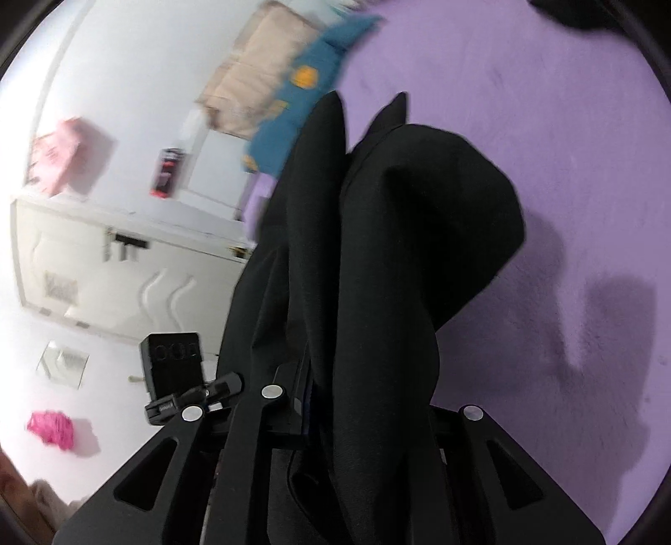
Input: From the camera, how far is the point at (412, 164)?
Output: From the viewpoint of this photo, the point at (412, 164) is 7.7 centimeters away.
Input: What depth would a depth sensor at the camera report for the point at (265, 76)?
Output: The depth of the point at (265, 76) is 74.0 centimeters.
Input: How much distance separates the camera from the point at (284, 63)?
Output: From the lens, the point at (284, 63) is about 71.7 centimeters away.
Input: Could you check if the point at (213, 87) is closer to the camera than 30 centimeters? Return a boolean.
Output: False
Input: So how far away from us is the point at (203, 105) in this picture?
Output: The point at (203, 105) sits 76.2 centimeters from the camera.
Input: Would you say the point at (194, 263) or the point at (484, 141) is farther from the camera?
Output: Comparing how far the point at (194, 263) and the point at (484, 141) are from the camera, the farther is the point at (194, 263).
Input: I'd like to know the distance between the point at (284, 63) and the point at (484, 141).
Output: Going straight from the point at (284, 63) to the point at (484, 141) covers 92.9 centimeters.
